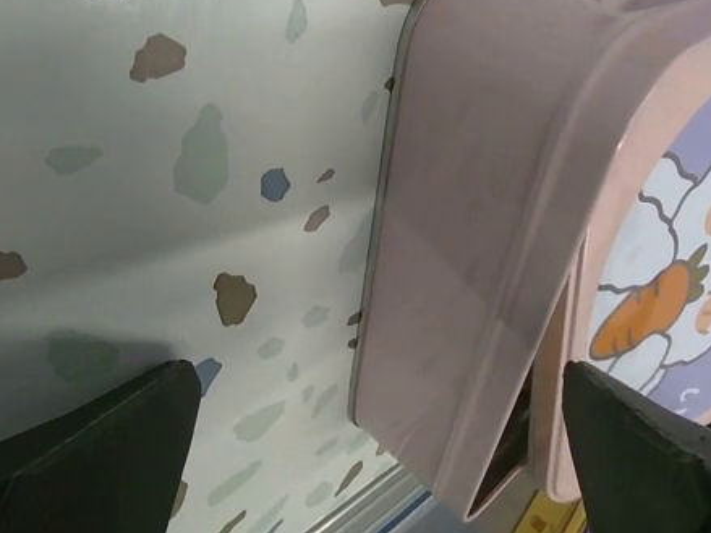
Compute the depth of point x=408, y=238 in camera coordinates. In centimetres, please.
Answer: 17.2
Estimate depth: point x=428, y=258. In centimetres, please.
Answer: 16.8
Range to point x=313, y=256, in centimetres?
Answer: 16.9
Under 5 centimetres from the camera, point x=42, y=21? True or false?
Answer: False
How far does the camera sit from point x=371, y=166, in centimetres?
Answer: 16.5
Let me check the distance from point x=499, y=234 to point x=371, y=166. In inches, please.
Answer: 1.6
